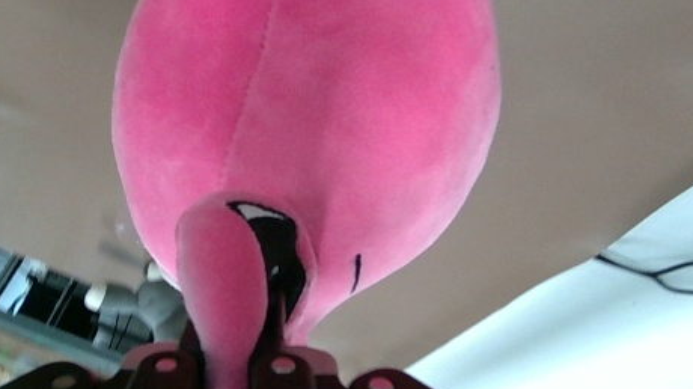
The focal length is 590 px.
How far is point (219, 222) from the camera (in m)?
0.138
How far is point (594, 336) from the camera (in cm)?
93.5
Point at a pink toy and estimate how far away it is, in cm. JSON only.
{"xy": [306, 94], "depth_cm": 16.8}
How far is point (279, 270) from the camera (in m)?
0.147
